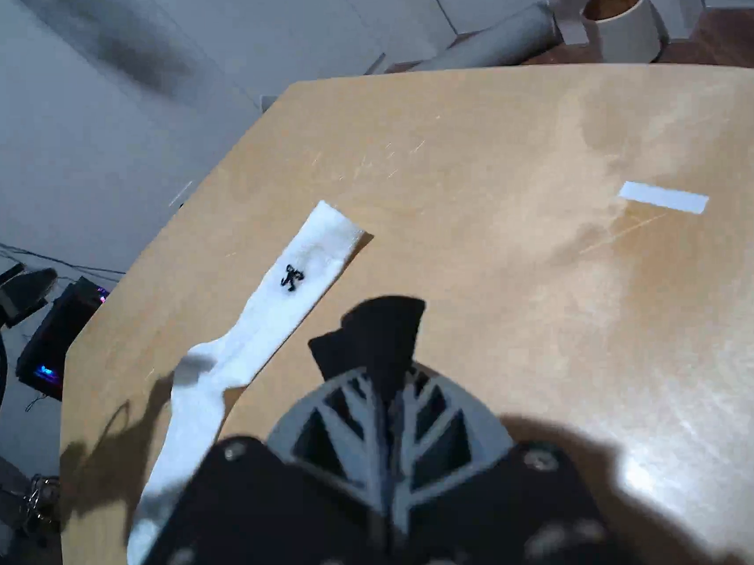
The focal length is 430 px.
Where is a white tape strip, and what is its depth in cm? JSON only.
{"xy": [643, 193], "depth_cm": 20.9}
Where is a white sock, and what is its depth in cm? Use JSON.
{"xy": [224, 363], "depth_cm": 33.2}
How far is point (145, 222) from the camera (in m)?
2.016
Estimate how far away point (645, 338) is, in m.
0.171
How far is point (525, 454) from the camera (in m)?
0.071
